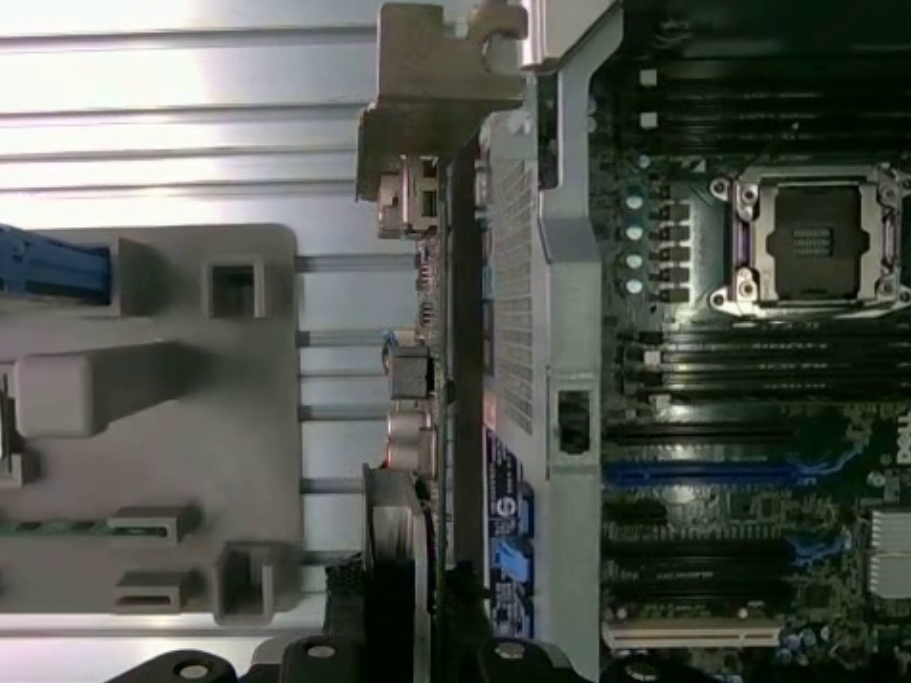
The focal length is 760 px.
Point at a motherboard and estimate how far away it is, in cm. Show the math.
Pixel: (787, 205)
Endpoints: (785, 62), (785, 680)
Size in pixels = 680 − 62 = 618 px
True size ≈ 31.1 cm
Depth = focal length × true size / size in pixels = 760 × 31.1 / 618 = 38.2 cm
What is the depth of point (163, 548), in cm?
40.4
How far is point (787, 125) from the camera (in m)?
0.369
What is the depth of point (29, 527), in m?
0.396
